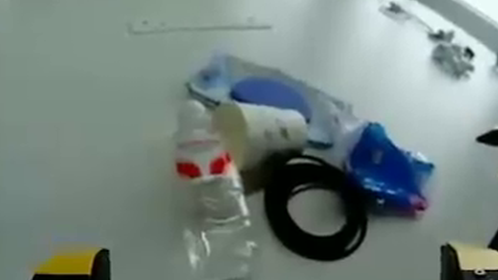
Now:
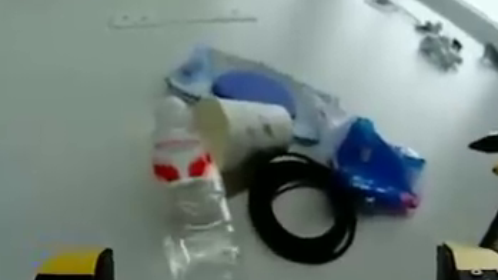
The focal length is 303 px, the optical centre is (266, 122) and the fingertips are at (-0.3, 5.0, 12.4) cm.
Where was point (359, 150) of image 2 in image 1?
[371, 153]
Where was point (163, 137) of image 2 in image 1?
[185, 138]
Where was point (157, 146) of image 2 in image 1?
[180, 146]
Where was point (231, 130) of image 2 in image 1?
[250, 133]
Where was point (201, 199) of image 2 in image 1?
[221, 195]
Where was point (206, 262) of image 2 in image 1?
[224, 254]
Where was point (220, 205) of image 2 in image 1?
[239, 201]
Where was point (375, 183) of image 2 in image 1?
[386, 185]
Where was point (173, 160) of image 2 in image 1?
[195, 159]
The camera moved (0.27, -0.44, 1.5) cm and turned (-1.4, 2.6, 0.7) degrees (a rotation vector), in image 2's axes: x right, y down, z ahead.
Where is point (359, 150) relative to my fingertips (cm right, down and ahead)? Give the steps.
Same point in image 1: (371, 153)
Lens distortion: small
Without the rotation = (371, 153) rotated by (1.4, -2.6, -0.7) degrees = (356, 144)
Shift in y = 144 − 150 = -6 px, too small to triangulate
Estimated depth ≈ 30.2 cm
Right of the camera ≈ 9.6 cm
Down from the camera ≈ 2.9 cm
From the fingertips = (right, down, depth) − fingertips = (9.6, 2.9, 30.2) − (-0.3, 5.0, 12.4) = (9.9, -2.1, 17.8) cm
Between the fingers? no
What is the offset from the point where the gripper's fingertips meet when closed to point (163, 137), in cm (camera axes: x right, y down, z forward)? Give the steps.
Same point in image 1: (185, 138)
Lens distortion: small
Without the rotation = (185, 138) rotated by (1.4, -2.6, -0.7) degrees = (170, 132)
Shift in x = 170 − 163 = 7 px, too small to triangulate
Estimated depth ≈ 23.3 cm
Right of the camera ≈ -8.3 cm
Down from the camera ≈ 1.2 cm
From the fingertips = (right, down, depth) − fingertips = (-8.3, 1.2, 23.3) − (-0.3, 5.0, 12.4) = (-8.0, -3.8, 10.9) cm
Between the fingers? no
